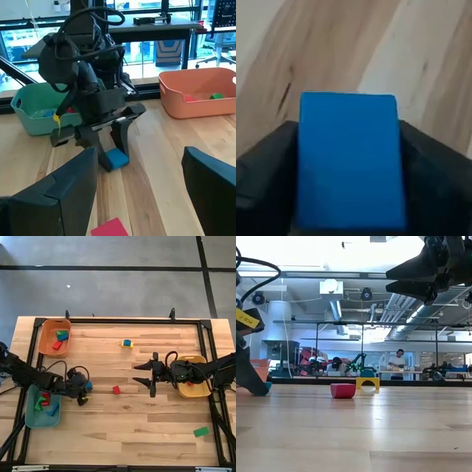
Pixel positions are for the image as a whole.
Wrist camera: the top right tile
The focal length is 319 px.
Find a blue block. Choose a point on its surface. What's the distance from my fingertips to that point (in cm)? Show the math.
Where the fingertips would meet: at (347, 137), depth ≈ 11.0 cm
Blue block: at (349, 160), depth ≈ 8.9 cm
Ahead = object depth - fingertip depth = 8.9 - 11.0 = -2.1 cm
Right of the fingertips ≈ -0.1 cm
Down from the fingertips ≈ 0.3 cm
Total distance = sqrt(ahead^2 + right^2 + down^2) = sqrt((-2.1)^2 + (-0.1)^2 + 0.3^2) = 2.1 cm
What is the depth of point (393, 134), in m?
0.092
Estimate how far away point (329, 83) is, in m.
0.117
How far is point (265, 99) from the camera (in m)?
0.113
